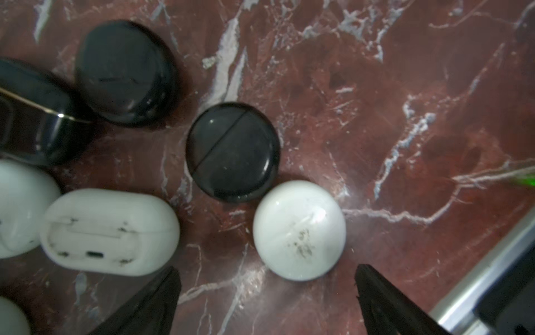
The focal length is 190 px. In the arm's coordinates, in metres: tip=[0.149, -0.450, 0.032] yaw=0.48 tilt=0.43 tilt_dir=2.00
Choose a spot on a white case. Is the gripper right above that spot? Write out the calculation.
White case: pixel (108, 232)
Going straight down, the gripper lands at: (267, 269)
Error right in the picture ≈ -0.078 m
Error up in the picture ≈ 0.021 m
Picture right, in the arm's axes = (cos(yaw), sin(yaw)) = (cos(0.48), sin(0.48)) = (0.887, 0.462)
Picture up, in the arm's axes = (-sin(yaw), cos(yaw)) = (-0.462, 0.887)
Move = error right · picture right + error up · picture up = -0.078 · (0.887, 0.462) + 0.021 · (-0.462, 0.887) = (-0.079, -0.017) m
Goal = tip + move = (0.149, -0.450) + (-0.079, -0.017) = (0.070, -0.467) m
Distance to move = √((-0.079)² + (-0.017)²) = 0.081 m
Lined up (within 0.02 m)? 0.081 ≥ 0.02, so no
